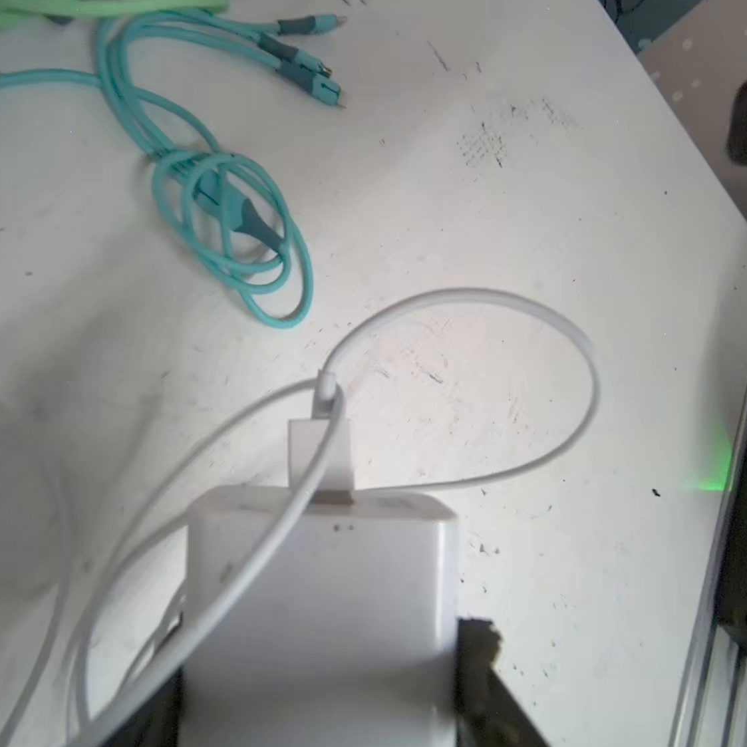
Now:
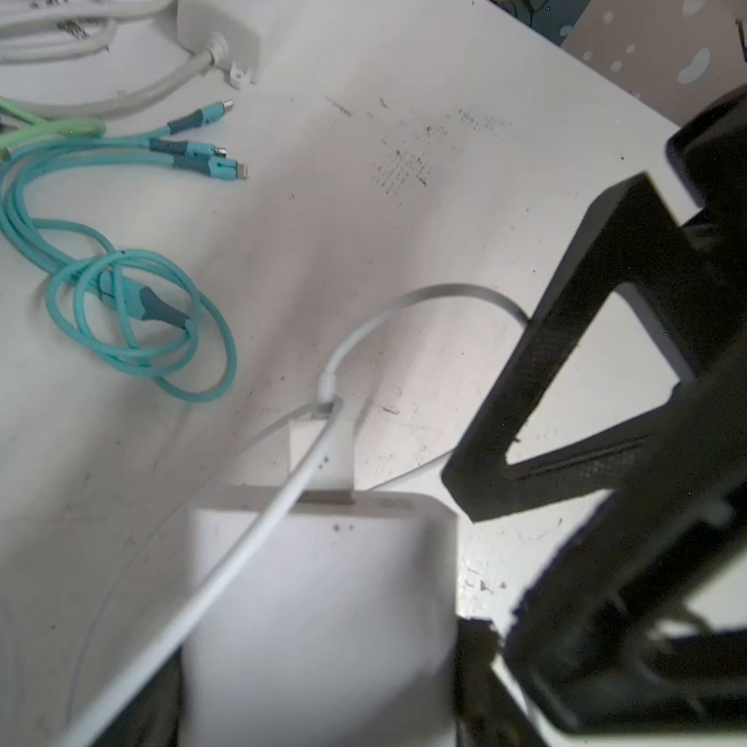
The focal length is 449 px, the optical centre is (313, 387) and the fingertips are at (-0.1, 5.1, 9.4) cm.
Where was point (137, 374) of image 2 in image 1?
[226, 284]
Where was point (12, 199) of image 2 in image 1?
[117, 56]
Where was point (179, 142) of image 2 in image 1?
[289, 47]
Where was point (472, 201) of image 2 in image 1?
[536, 197]
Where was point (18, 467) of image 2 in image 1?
[99, 349]
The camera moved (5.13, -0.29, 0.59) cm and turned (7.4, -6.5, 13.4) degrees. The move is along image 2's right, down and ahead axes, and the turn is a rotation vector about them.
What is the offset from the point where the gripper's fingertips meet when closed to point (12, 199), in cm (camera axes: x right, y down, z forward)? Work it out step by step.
In image 1: (117, 56)
Lens distortion: small
Corrected for the turn = (117, 56) rotated by (-7.4, 6.5, -13.4) degrees = (131, 191)
Parallax in x = 131 − 12 = 119 px
Pixels from centre = 131 − 313 = -182 px
Depth = (focal length × move right − pixels from centre × move ahead) ÷ parallax = (449 × 5.13 − (-182) × 0.59) ÷ 119 = (2303.37 − (-107.38)) ÷ 119 = 2410.75 ÷ 119 = 20.3 cm
Right of the camera ≈ -13.6 cm
Down from the camera ≈ -8.0 cm
Offset = (right, down, depth) − fingertips = (-13.6, -8.0, 20.3) − (-0.1, 5.1, 9.4) = (-13.5, -13.1, 10.9) cm
Would the fingertips close on that exact spot? no
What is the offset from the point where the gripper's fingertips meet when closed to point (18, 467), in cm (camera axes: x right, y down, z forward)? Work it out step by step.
In image 1: (99, 349)
Lens distortion: small
Corrected for the turn = (99, 349) rotated by (-7.4, 6.5, -13.4) degrees = (161, 450)
Parallax in x = 161 − 18 = 143 px
Pixels from centre = 161 − 313 = -152 px
Depth = (focal length × move right − pixels from centre × move ahead) ÷ parallax = (449 × 5.13 − (-152) × 0.59) ÷ 143 = (2303.37 − (-89.68)) ÷ 143 = 2393.05 ÷ 143 = 16.7 cm
Right of the camera ≈ -11.0 cm
Down from the camera ≈ 2.8 cm
Offset = (right, down, depth) − fingertips = (-11.0, 2.8, 16.7) − (-0.1, 5.1, 9.4) = (-10.9, -2.3, 7.3) cm
Would the fingertips close on that exact spot? no
